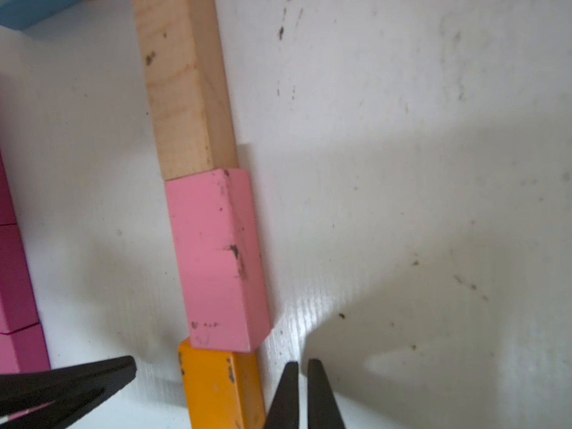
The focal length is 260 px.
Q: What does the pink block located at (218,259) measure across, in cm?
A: about 3.1 centimetres
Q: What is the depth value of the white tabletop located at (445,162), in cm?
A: about 7.7 centimetres
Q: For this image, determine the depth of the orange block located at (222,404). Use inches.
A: about 4.0 inches
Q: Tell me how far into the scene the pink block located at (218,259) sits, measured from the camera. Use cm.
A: about 9.1 centimetres
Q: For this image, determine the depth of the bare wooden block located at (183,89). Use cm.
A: about 8.7 centimetres
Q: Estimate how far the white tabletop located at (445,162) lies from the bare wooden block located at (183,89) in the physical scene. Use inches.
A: about 3.4 inches
